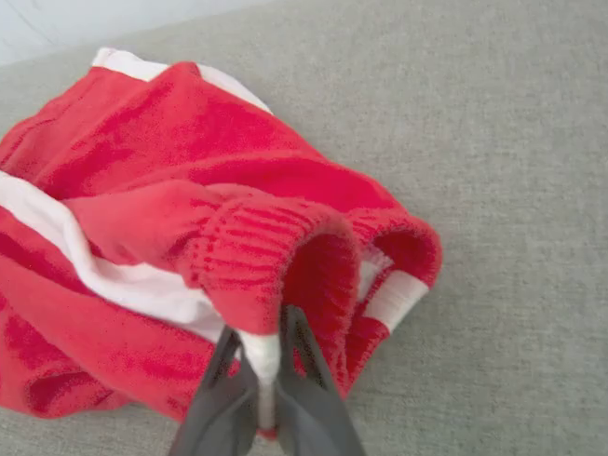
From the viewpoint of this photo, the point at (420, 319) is 15.1 cm away.
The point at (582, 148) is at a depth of 17.5 cm.
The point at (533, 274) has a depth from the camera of 15.1 cm.
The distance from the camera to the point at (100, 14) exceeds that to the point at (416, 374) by 37.0 cm.
